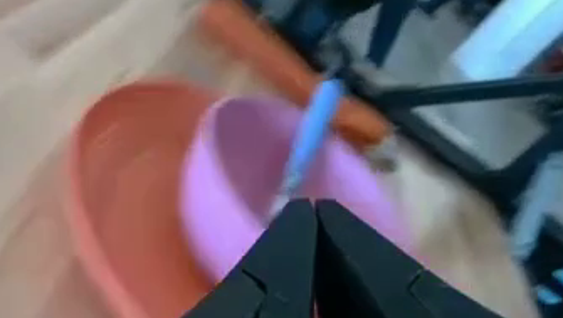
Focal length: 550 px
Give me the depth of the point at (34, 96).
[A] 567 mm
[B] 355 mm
B
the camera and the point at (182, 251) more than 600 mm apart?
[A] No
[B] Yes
A
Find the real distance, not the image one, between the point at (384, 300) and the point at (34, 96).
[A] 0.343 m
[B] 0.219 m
A
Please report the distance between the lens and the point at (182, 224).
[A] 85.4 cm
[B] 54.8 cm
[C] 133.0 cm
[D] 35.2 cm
D
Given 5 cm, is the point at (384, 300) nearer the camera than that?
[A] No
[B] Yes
A
